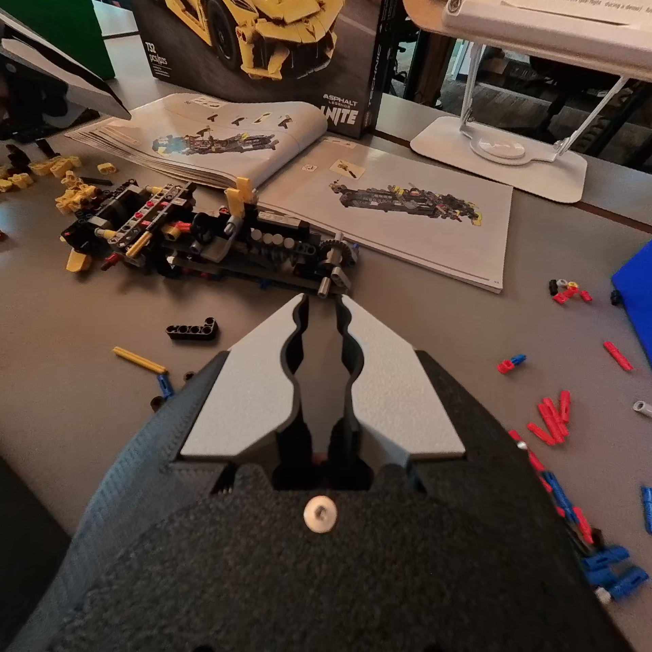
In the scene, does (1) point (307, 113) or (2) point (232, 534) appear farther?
(1) point (307, 113)

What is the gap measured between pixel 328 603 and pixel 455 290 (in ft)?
0.78

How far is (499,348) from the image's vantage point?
0.21 metres

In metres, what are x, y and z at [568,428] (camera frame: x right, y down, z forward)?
(0.156, 0.066, 0.175)

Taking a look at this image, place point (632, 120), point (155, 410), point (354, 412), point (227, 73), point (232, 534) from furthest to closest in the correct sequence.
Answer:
point (632, 120) → point (227, 73) → point (155, 410) → point (354, 412) → point (232, 534)

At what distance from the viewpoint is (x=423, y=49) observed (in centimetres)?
143.9

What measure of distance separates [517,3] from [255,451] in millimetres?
419

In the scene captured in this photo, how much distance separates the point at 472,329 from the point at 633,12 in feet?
0.95

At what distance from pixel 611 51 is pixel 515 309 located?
230 millimetres

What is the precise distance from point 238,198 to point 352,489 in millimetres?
194

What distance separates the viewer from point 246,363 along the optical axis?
90 mm

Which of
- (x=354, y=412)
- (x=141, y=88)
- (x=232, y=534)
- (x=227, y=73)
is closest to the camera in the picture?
(x=232, y=534)

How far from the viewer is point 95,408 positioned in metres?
0.16

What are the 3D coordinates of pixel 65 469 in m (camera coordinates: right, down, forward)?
(-0.137, 0.075, 0.144)

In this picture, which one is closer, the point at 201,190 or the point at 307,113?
the point at 201,190

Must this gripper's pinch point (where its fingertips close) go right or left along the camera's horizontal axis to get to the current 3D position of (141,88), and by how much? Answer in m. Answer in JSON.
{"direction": "left", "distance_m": 0.297}

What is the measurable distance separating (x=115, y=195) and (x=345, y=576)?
308 millimetres

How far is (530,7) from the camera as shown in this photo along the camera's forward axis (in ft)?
0.81

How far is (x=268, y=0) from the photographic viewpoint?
1.066 feet

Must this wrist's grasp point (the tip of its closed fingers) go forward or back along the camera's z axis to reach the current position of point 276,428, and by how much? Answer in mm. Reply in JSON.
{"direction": "back", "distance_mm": 83}

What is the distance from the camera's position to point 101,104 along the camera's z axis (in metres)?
0.29

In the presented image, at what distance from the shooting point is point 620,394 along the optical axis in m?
0.19

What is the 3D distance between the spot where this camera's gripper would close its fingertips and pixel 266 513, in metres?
0.11

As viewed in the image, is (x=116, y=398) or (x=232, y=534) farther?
(x=116, y=398)

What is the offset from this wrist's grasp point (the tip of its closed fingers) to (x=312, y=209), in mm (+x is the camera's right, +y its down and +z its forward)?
(-13, -105, 130)

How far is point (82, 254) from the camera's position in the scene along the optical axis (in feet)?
0.72

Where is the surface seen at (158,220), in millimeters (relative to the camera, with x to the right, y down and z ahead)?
(-122, -77, 200)
